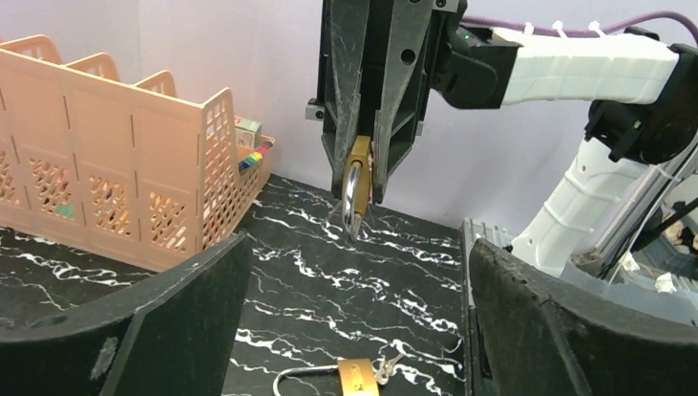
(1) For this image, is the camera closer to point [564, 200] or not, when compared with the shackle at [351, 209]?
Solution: no
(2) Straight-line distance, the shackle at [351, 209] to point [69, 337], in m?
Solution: 0.133
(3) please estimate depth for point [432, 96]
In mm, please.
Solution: 768
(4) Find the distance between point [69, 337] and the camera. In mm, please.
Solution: 61
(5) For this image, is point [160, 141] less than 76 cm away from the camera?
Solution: yes
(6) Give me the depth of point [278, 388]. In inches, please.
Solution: 19.6
